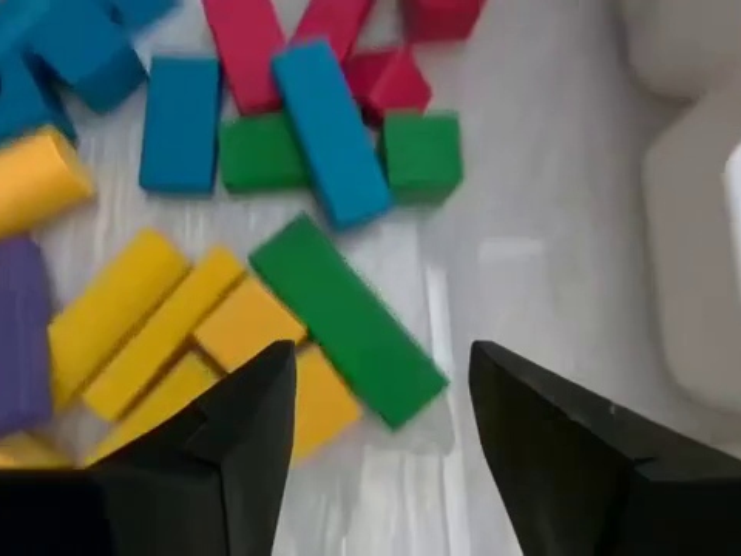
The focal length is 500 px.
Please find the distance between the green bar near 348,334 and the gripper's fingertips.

roughly 8.5 centimeters

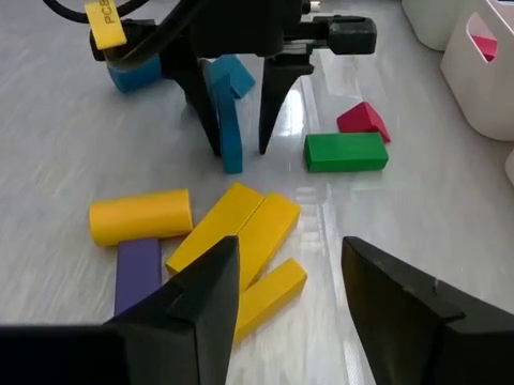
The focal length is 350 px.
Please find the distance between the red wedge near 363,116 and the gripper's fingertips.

roughly 21.2 centimeters

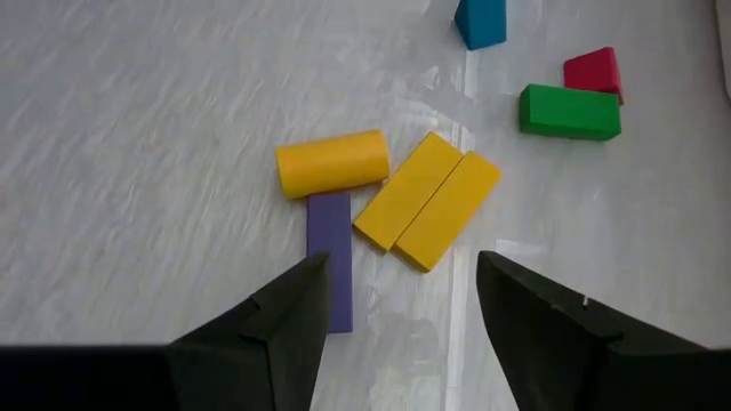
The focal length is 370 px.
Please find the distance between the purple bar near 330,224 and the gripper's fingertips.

roughly 9.8 centimeters

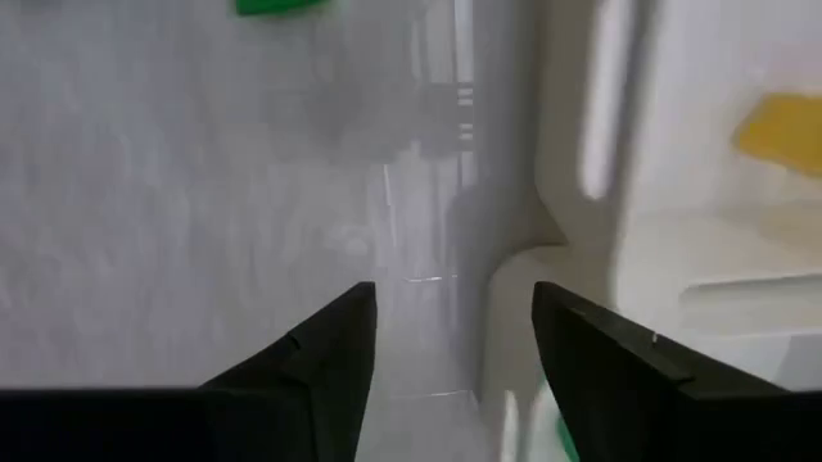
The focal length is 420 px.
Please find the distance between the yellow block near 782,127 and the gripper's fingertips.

roughly 16.7 centimeters

